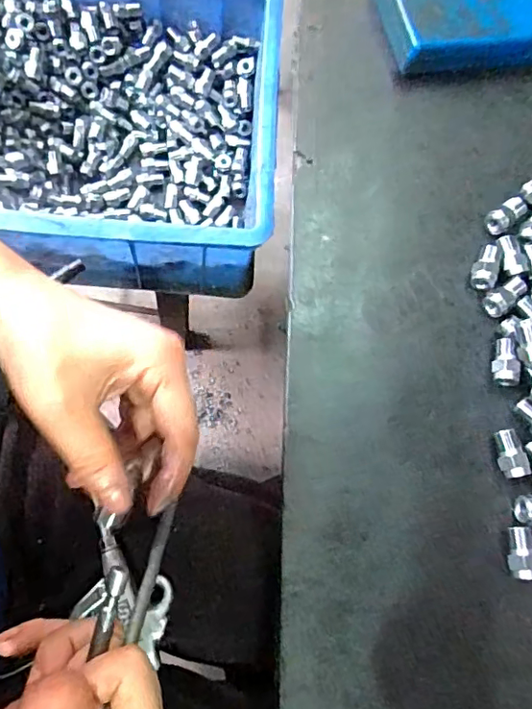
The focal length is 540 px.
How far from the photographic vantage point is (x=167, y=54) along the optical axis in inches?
22.98

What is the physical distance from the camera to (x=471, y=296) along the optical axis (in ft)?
1.22

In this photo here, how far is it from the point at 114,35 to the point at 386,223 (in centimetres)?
39.5

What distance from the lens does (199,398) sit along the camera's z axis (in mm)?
913

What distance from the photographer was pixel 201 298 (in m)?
0.96

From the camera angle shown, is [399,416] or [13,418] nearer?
[399,416]

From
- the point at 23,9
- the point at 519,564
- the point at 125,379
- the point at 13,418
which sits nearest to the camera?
the point at 125,379

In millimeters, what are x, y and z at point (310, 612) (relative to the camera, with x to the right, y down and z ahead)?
(25, 143, 302)

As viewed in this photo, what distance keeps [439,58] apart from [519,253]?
162 mm

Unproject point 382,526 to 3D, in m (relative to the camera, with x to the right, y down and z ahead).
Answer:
(0.068, 0.101, 0.319)

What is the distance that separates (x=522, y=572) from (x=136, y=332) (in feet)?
0.82

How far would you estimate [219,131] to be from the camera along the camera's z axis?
60.4cm

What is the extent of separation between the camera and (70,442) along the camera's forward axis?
23.1 cm

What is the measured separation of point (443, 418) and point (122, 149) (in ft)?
1.49

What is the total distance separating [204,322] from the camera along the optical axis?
0.96m

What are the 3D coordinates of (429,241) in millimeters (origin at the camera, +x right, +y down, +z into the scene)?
(114, -79, 380)

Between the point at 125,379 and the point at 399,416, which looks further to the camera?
the point at 399,416

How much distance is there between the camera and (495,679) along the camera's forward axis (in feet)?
1.00

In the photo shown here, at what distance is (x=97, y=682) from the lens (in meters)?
0.21

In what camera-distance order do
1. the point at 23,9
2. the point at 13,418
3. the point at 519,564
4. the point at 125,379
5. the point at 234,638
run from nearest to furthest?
the point at 125,379 → the point at 519,564 → the point at 234,638 → the point at 13,418 → the point at 23,9

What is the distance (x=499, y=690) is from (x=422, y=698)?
0.05 metres

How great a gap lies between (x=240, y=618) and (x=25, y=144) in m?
0.49

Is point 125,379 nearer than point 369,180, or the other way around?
point 125,379
